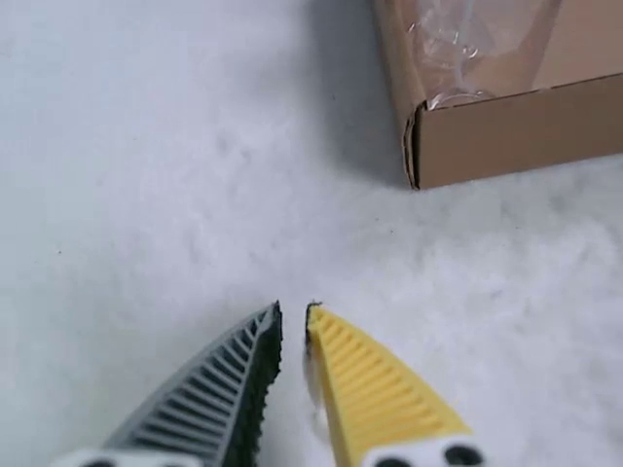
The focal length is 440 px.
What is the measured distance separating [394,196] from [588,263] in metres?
0.071

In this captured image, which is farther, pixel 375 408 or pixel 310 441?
pixel 310 441

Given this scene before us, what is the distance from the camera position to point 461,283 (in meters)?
0.157

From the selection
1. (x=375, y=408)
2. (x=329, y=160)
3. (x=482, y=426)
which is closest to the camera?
(x=375, y=408)

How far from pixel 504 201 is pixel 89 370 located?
0.582 feet

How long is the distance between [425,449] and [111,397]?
14.1 centimetres

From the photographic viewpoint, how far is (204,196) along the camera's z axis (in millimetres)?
200

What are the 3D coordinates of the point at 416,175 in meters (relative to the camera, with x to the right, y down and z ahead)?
(0.039, -0.023, 0.168)

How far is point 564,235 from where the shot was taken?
155 mm

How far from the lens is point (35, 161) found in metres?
0.235

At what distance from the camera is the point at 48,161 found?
0.232 meters

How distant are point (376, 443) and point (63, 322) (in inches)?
6.40

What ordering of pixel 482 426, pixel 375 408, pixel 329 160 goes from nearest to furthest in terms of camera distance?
pixel 375 408, pixel 482 426, pixel 329 160

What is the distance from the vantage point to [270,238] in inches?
7.18

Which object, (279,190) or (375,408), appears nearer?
(375,408)

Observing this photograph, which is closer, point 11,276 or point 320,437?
point 320,437

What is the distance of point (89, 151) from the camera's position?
0.229 m

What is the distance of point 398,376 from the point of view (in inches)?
3.90

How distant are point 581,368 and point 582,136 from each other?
77 millimetres

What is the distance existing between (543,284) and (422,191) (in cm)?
5.4

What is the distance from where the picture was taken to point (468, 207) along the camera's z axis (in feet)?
0.548

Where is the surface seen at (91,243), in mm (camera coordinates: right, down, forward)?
(-102, 4, 205)

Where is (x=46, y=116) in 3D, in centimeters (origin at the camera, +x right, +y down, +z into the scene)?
(-14.9, -6.7, 24.7)
